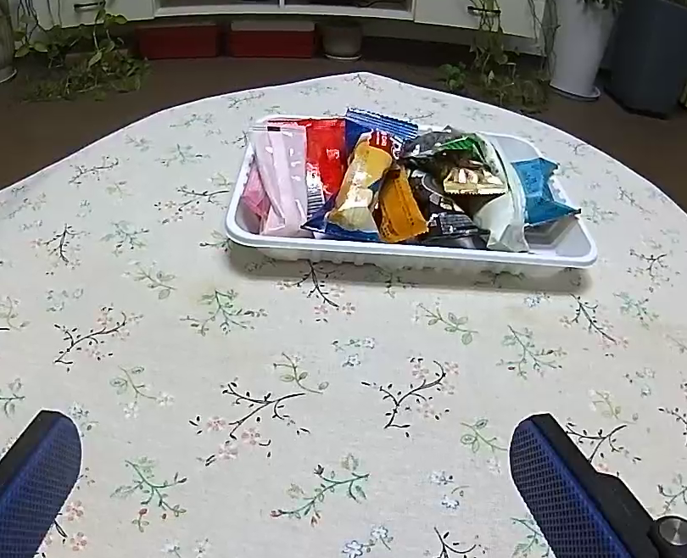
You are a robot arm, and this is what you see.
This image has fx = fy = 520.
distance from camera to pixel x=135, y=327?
0.293 meters
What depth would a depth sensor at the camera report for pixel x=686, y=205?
1.455 meters
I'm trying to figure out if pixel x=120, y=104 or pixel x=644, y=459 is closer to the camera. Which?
Pixel x=644, y=459
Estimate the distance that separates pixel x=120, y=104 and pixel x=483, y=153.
1.545 meters
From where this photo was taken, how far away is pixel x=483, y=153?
0.405 meters
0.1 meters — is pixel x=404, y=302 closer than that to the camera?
No
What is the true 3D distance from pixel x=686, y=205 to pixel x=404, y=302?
1.595 meters
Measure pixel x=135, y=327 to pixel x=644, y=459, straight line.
0.305 meters
